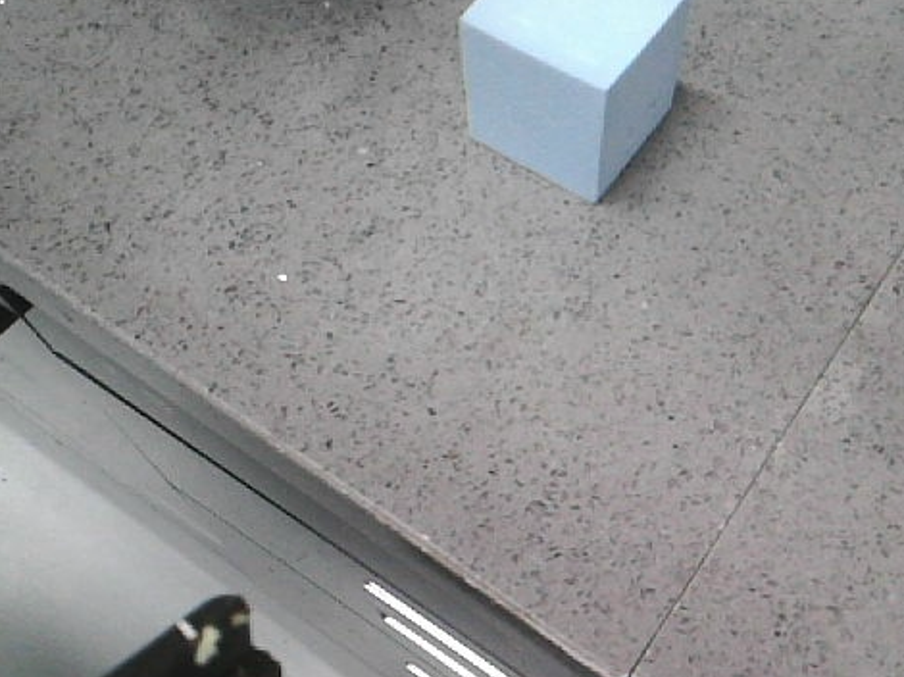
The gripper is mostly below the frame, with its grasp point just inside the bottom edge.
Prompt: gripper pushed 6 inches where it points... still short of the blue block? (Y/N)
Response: Y

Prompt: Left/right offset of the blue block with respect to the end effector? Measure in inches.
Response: 0.2 inches left

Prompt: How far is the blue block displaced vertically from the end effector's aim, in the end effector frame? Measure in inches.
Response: 2.8 inches up

